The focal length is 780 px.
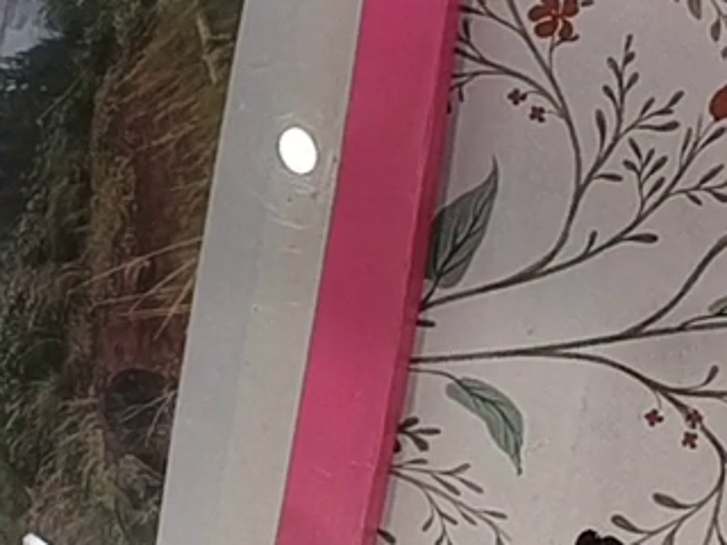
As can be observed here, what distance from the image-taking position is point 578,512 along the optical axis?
0.586 ft

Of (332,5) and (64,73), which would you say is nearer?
(332,5)

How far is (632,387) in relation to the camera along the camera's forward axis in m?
0.177

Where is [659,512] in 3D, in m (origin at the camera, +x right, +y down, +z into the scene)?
(0.072, 0.059, 0.174)

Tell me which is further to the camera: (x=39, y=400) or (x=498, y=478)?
(x=39, y=400)

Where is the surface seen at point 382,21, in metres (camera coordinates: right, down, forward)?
(0.005, -0.060, 0.180)

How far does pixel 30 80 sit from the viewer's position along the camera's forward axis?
0.210m

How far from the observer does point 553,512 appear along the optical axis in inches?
7.09

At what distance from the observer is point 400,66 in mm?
178

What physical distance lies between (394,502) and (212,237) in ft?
0.266

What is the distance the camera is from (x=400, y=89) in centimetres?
17.8

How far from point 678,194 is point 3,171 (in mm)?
186

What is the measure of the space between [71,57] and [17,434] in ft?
0.367

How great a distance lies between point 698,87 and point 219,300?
13.0cm

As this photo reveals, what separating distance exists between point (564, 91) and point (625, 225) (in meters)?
0.036

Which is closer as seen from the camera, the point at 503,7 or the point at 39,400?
the point at 503,7

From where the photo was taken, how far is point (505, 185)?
0.607 ft

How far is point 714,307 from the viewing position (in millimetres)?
172

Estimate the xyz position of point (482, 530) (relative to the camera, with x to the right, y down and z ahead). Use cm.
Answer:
(3.0, 6.4, 18.4)

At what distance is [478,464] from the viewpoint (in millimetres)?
185

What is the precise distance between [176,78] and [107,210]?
0.040m
